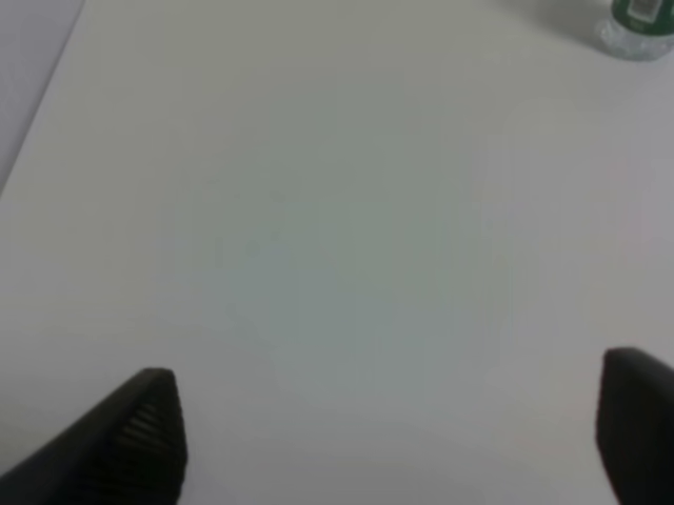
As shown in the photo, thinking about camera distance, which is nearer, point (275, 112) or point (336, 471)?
point (336, 471)

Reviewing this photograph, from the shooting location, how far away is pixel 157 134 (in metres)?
0.478

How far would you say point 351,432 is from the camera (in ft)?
1.052

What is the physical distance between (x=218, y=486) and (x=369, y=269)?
0.489 feet

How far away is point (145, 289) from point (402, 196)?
0.174 m

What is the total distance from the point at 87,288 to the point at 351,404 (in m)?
0.177

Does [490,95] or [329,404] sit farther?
[490,95]

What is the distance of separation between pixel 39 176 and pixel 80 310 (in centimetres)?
13.1

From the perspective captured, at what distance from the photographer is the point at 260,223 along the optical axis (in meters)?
0.416

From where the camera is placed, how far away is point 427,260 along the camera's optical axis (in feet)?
1.275

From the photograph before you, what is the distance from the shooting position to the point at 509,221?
1.328ft

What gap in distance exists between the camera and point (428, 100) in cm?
48.8

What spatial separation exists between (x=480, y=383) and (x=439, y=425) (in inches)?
1.29

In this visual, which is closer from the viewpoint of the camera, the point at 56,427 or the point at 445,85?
the point at 56,427

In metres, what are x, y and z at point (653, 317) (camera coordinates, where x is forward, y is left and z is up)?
(0.354, -0.174, -0.037)

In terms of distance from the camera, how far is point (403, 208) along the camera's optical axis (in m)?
0.417

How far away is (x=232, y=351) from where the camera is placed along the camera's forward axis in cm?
35.5

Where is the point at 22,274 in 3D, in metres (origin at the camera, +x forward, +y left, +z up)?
(0.399, 0.193, -0.016)

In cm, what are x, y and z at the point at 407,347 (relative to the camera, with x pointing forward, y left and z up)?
(35.0, -3.9, -5.4)

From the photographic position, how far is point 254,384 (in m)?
0.341

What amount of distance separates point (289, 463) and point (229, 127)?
26.3 cm
